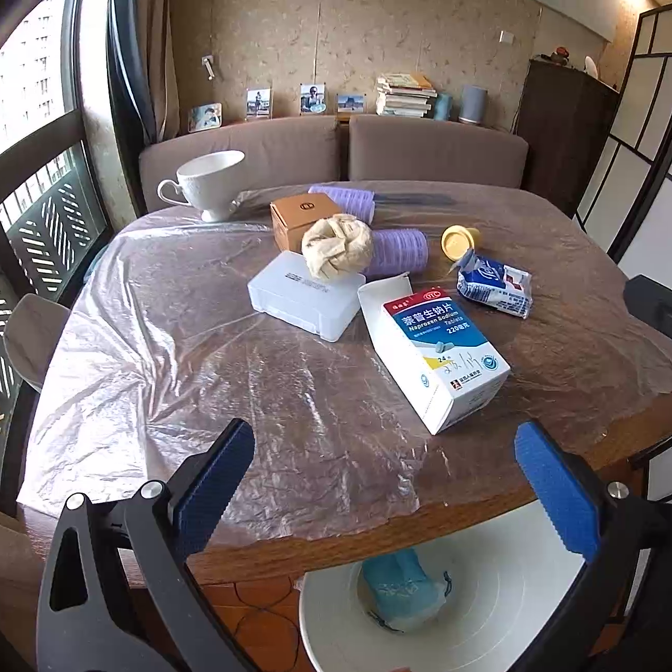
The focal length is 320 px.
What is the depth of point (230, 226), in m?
0.307
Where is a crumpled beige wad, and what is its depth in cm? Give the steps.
Position in the image: (337, 247)
Opposite edges: (301, 253), (373, 238)
Apparent span = √((373 - 301)² + (253 - 238)²) = 74 px
Real span ≈ 5.2 cm
Distance = focal length × real span / apparent span = 320 × 5.2 / 74 = 22.5 cm
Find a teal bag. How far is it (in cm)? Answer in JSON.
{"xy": [404, 595], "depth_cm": 32.1}
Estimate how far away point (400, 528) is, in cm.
14.4
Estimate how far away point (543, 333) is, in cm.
24.5
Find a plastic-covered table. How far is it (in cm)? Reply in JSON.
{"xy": [231, 388], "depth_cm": 18.6}
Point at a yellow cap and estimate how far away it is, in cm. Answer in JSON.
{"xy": [458, 242], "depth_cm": 28.3}
